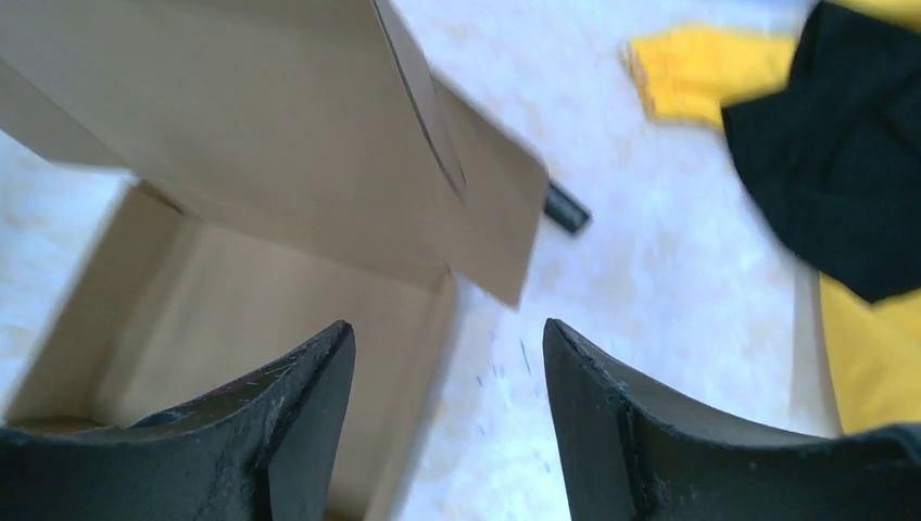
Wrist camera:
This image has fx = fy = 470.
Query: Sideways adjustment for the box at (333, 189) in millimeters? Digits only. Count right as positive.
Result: -65
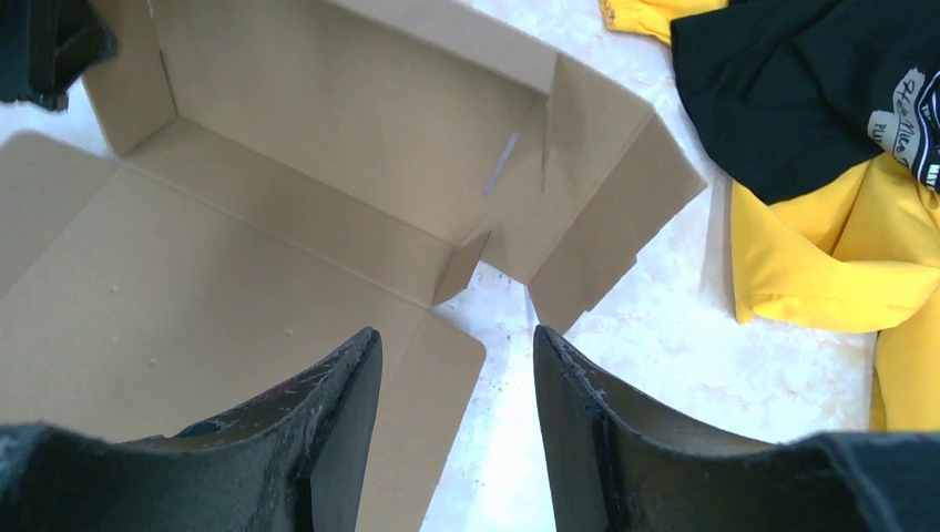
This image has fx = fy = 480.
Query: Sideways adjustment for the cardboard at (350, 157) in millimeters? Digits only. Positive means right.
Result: -83
